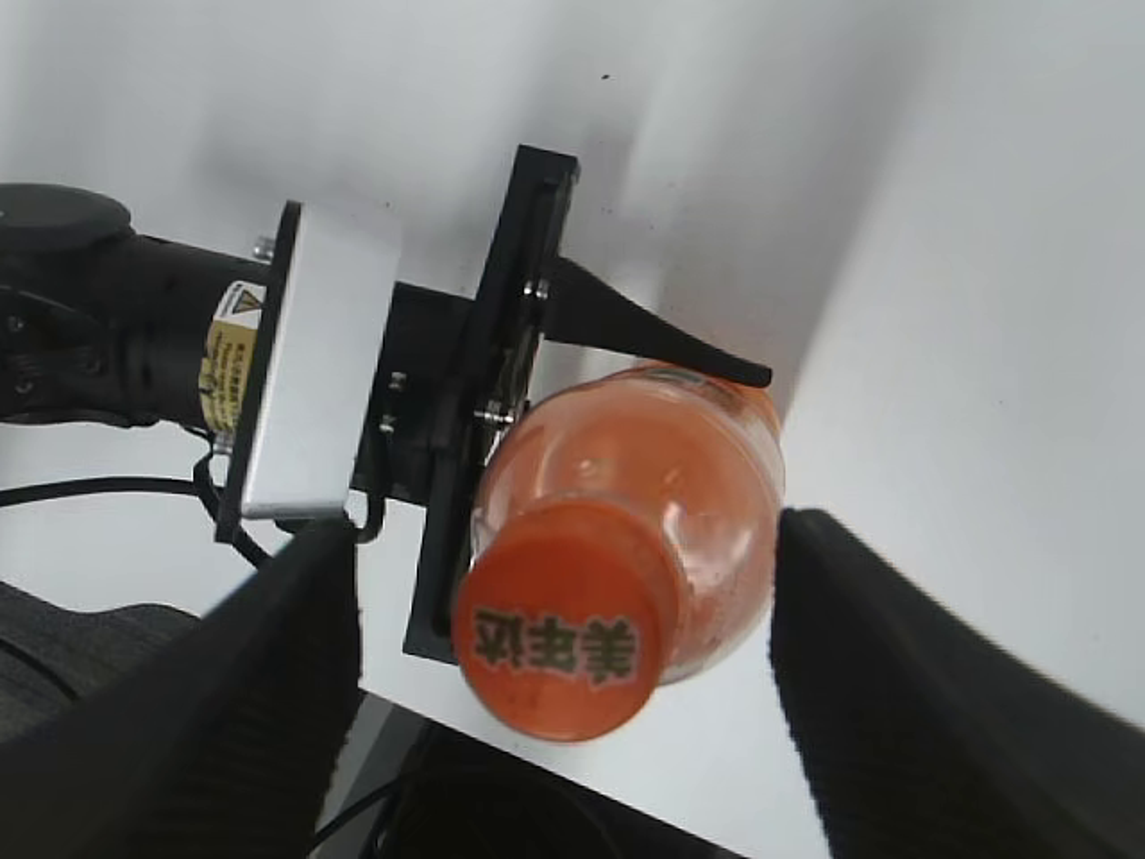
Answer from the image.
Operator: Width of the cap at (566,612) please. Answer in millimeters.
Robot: Around 28 mm across.
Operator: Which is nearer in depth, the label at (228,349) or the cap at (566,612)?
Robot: The cap is in front.
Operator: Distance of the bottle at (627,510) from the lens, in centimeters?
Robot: Looks like 12.6 cm.
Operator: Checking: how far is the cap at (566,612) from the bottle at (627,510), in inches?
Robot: Around 0.8 in.
